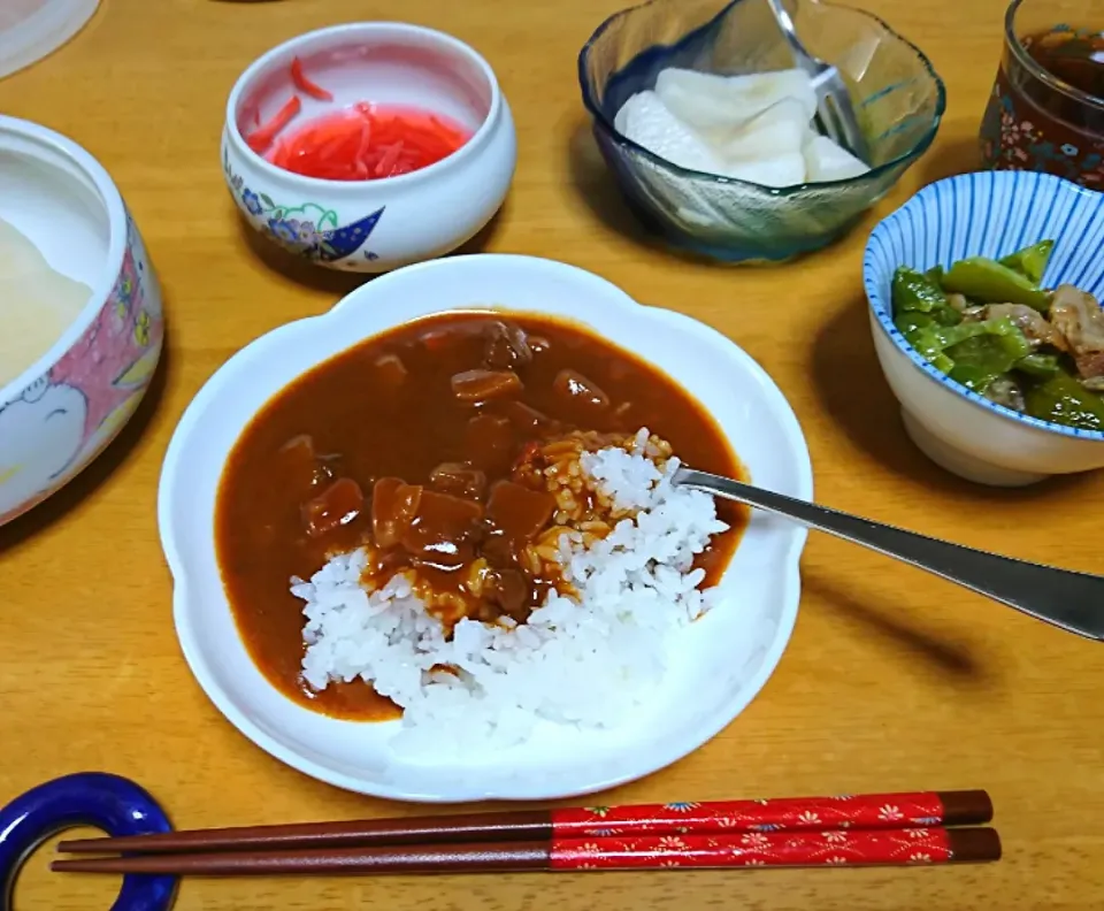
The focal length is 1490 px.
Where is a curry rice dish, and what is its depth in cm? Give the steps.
Location: (474, 528)
Edges: (221, 560), (741, 510)
Size in pixels = √((741 − 221)² + (560 − 510)²) = 522 px
Actual size ≈ 14.1 cm
Distance = focal length × actual size / size in pixels = 1490 × 14.1 / 522 = 40.2 cm
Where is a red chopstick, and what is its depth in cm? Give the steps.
Location: (582, 855)
Edges: (51, 869), (996, 848)
Size in pixels = √((996 − 51)² + (869 − 848)²) = 945 px
Actual size ≈ 22.4 cm
Distance = focal length × actual size / size in pixels = 1490 × 22.4 / 945 = 35.3 cm
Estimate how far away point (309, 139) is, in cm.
48.3
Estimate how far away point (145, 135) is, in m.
0.527
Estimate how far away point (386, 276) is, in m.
0.448
